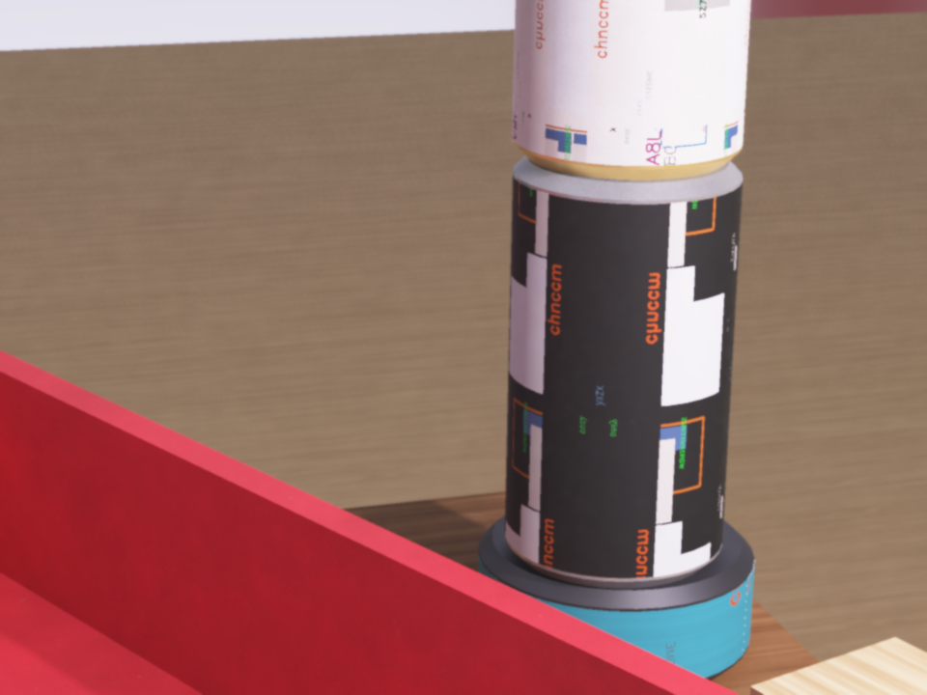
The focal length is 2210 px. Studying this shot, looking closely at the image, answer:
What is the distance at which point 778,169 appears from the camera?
396.1 centimetres

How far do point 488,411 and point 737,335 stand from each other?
471mm

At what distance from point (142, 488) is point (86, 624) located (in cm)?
6.5

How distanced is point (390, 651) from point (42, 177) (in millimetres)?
3347

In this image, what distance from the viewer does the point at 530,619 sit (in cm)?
53.4

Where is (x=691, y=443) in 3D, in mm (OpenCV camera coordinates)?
(66, 28, 636)

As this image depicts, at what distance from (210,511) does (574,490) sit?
10.4 cm

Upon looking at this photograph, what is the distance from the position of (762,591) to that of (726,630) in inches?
62.88

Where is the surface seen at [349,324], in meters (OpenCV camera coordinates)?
(-0.158, -0.031, 3.055)

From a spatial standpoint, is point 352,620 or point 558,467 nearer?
point 352,620

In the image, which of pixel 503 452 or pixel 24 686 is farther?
pixel 503 452

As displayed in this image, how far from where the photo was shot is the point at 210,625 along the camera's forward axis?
0.639 meters

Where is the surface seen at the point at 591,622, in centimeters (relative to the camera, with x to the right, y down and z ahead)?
(3.7, 8.0, 64.7)

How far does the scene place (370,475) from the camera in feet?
8.269

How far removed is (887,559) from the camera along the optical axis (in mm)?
2316

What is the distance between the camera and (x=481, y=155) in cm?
402.6

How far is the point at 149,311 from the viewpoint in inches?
122.04

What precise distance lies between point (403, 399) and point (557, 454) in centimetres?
213.4

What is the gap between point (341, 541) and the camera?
0.582 metres

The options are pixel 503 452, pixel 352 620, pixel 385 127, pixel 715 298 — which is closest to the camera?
pixel 352 620

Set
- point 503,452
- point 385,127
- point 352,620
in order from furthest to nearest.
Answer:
point 385,127 > point 503,452 > point 352,620

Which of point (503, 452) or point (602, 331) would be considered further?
point (503, 452)

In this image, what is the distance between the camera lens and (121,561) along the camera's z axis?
66.9 cm
